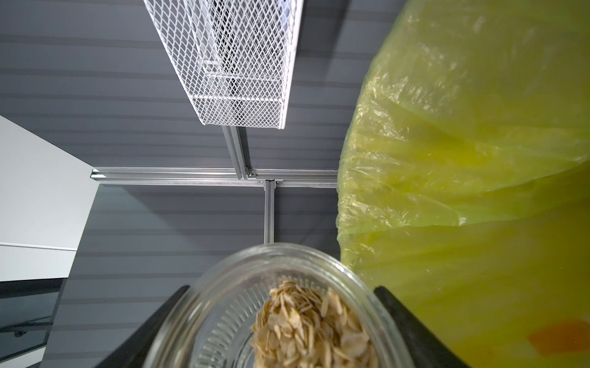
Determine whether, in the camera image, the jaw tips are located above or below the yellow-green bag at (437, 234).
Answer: Below
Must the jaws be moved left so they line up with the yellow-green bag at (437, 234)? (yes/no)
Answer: No
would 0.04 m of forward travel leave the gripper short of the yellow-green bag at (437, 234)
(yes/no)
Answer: Yes
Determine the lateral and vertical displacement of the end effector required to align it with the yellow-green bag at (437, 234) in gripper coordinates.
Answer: 0.136 m right and 0.037 m down
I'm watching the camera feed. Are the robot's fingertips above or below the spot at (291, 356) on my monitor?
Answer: Above
